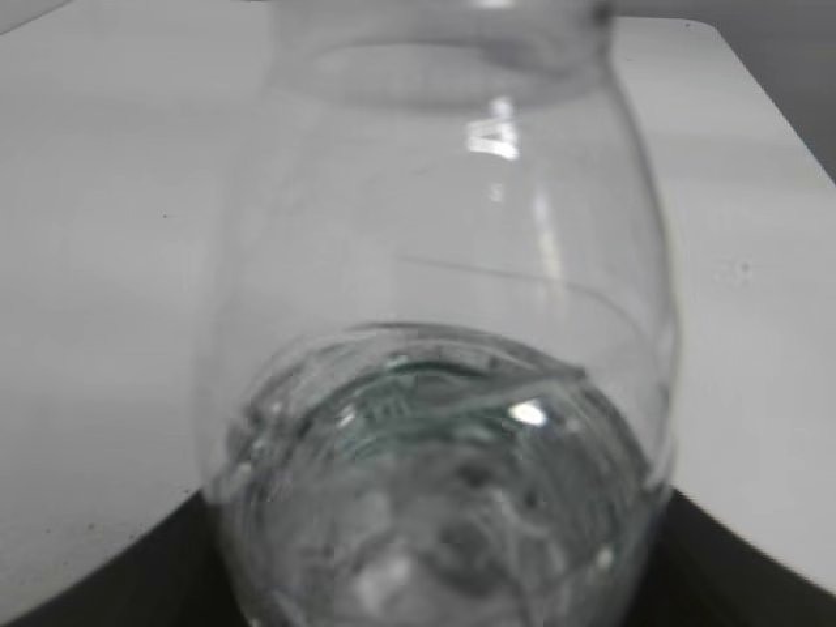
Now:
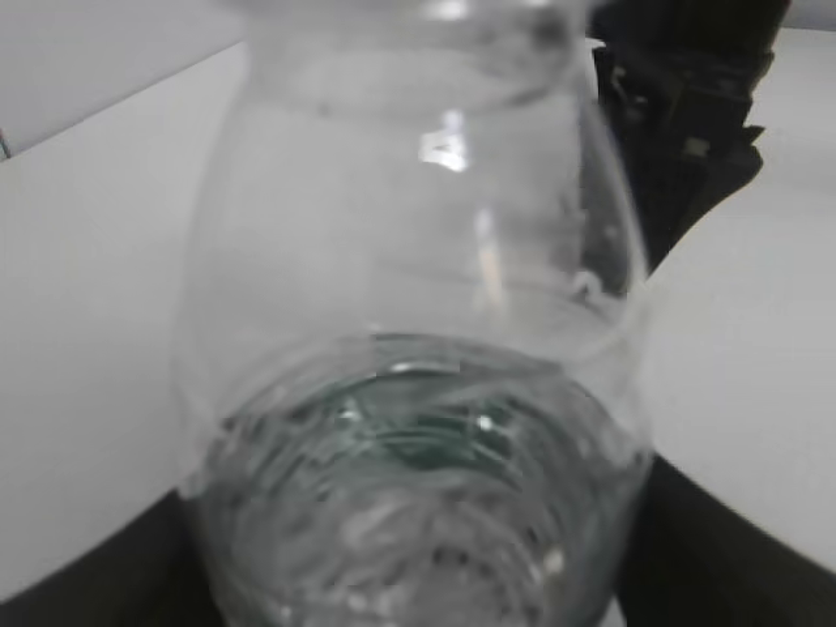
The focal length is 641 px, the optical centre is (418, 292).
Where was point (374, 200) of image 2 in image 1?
[148, 205]
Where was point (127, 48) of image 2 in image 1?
out of view
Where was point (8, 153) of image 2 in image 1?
out of view
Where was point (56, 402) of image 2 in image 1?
out of view
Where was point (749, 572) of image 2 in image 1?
on the gripper
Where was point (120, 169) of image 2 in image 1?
out of view
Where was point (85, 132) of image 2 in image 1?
out of view
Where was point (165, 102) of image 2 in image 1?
out of view
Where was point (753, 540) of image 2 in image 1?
on the gripper
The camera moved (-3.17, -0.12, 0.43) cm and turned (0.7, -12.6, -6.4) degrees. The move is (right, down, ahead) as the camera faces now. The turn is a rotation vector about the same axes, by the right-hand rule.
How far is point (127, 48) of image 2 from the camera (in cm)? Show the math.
Same point in image 1: out of view, so can't triangulate
Estimated depth ≈ 46.2 cm
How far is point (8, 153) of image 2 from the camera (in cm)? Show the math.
Same point in image 1: out of view, so can't triangulate
Estimated depth ≈ 40.2 cm
